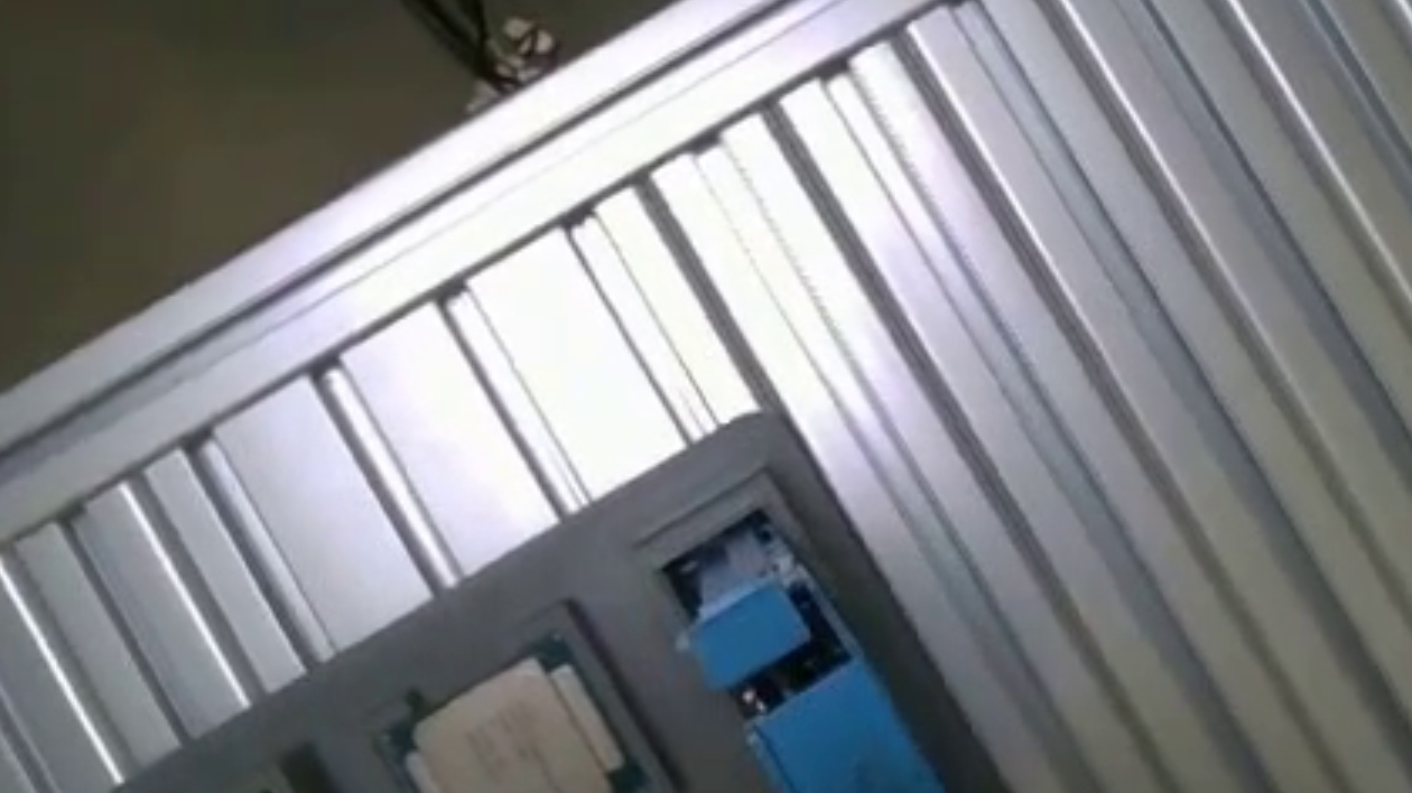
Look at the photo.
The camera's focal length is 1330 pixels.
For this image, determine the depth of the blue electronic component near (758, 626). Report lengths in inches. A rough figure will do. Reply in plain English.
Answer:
The estimated depth of the blue electronic component near (758, 626) from the camera is 7 inches.
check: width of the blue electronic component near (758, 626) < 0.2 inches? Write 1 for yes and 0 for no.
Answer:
0
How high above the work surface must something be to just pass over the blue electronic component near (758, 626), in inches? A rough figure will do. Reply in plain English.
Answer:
The top of the blue electronic component near (758, 626) is 6 inches above the work surface.
